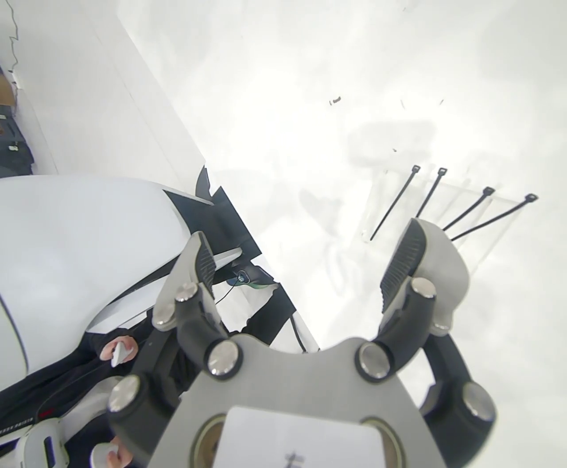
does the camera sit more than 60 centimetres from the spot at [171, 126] Yep.
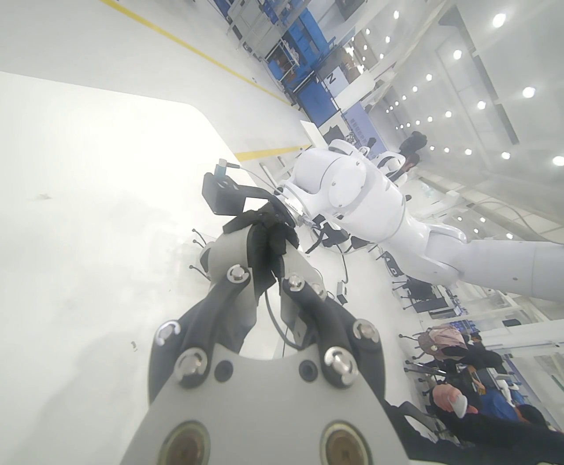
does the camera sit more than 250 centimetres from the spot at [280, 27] Yep.
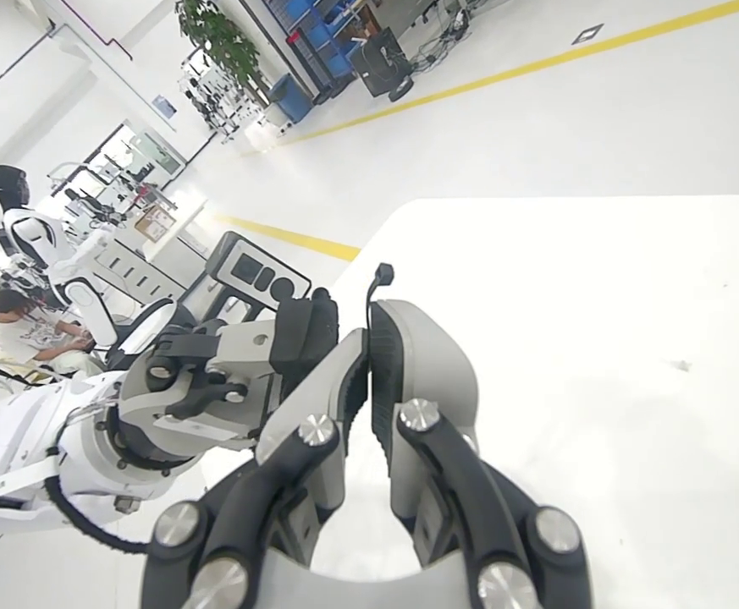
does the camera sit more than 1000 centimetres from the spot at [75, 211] Nope.
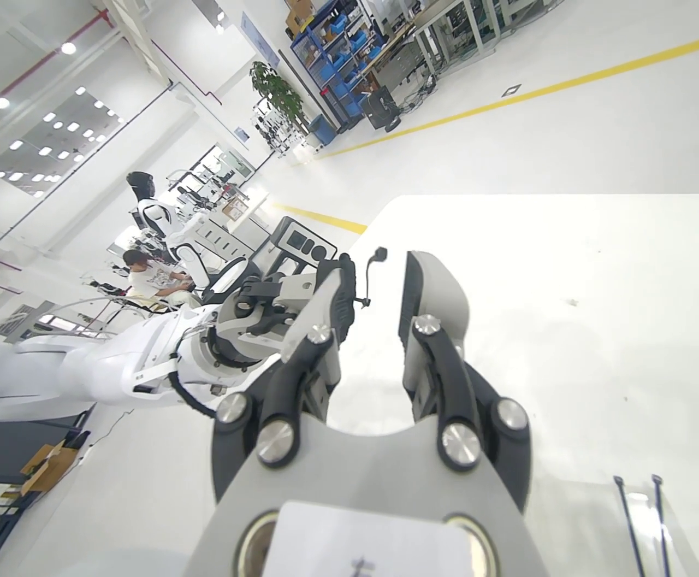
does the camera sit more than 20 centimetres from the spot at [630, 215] Yep.
